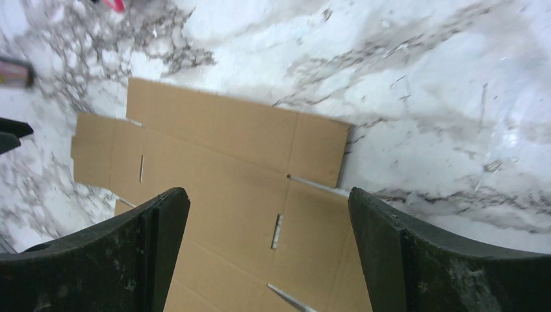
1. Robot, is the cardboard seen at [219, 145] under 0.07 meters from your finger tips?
nope
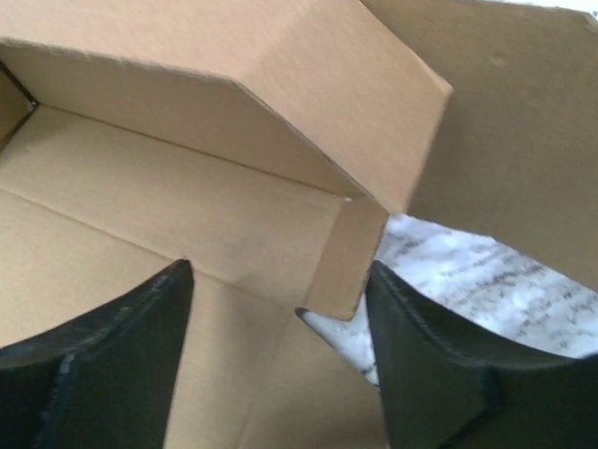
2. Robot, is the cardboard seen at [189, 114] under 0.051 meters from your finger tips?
nope
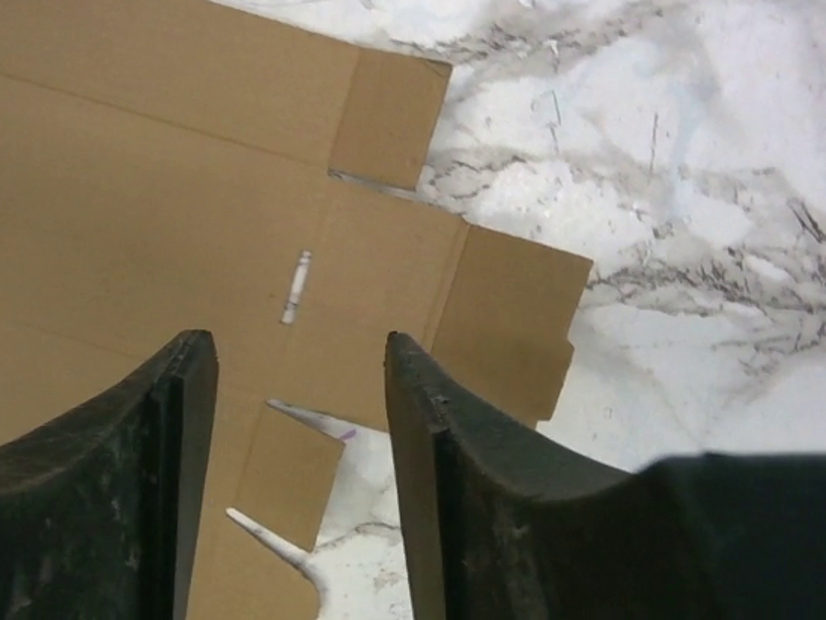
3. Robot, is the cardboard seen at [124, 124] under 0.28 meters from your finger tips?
yep
